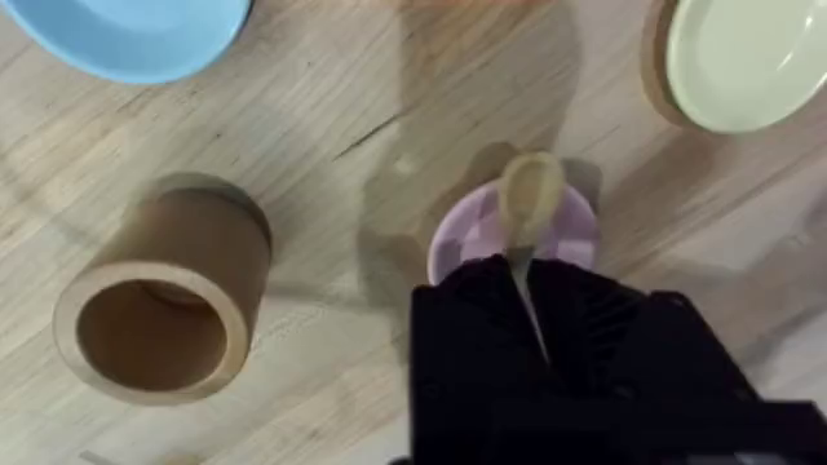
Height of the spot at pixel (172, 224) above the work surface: 34 mm.
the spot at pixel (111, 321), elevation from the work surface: 43 mm.
